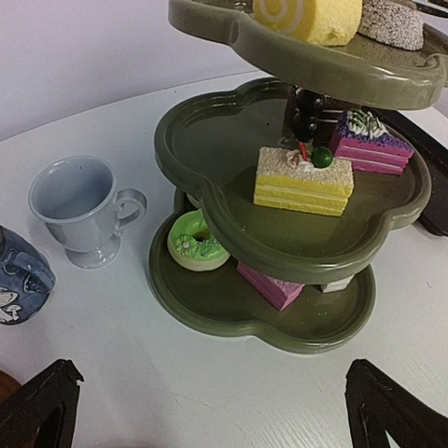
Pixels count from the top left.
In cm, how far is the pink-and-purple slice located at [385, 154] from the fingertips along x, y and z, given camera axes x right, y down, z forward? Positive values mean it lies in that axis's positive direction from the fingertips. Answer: 14.5, -10.7, 14.4
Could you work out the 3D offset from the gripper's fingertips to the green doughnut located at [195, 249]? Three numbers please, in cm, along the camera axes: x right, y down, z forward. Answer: -1.8, -2.3, 21.5
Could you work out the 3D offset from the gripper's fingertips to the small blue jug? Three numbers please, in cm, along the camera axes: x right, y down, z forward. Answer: -18.5, 0.3, 15.2
